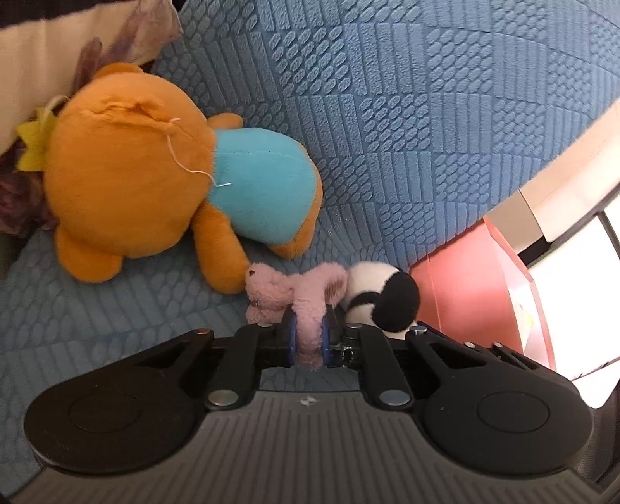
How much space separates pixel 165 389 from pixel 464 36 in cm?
28.3

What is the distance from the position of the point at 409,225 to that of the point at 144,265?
27.1 cm

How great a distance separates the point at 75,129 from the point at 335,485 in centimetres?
17.0

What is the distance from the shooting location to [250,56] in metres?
0.197

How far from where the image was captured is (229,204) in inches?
7.24

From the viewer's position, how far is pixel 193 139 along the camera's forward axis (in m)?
0.148

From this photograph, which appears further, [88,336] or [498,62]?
[498,62]

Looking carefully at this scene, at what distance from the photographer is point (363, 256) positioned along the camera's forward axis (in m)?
0.338

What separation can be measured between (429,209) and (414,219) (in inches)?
0.83

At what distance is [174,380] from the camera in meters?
0.067

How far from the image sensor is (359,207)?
0.314 m

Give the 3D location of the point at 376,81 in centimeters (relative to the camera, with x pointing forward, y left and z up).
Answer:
(20.9, -5.4, 13.8)

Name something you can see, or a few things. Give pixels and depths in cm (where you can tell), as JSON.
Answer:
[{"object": "panda plush", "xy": [382, 297]}, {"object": "blue textured cushion", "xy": [407, 116], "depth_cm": 23.1}, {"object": "pink plush toy", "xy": [295, 295]}, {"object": "orange bear", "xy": [155, 182], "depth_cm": 13.5}]

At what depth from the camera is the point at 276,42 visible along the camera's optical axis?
0.618ft

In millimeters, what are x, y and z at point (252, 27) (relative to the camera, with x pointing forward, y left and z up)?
(178, 45, 174)

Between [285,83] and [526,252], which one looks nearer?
[285,83]

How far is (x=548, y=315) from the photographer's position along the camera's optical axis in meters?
0.505

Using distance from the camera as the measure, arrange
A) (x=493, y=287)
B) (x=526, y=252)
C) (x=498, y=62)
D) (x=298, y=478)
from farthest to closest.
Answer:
(x=526, y=252) → (x=493, y=287) → (x=498, y=62) → (x=298, y=478)
